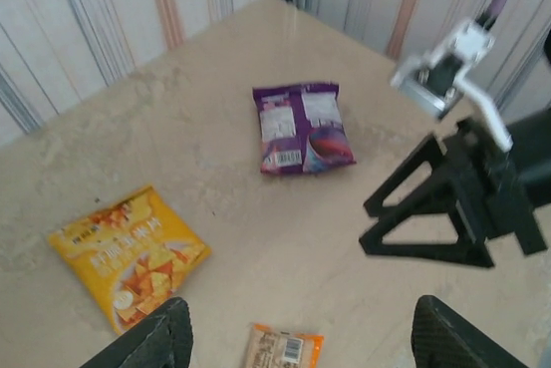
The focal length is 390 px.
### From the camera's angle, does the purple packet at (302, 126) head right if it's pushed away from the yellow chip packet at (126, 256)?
Yes.

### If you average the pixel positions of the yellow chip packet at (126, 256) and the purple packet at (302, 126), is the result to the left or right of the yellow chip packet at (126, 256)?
Right.

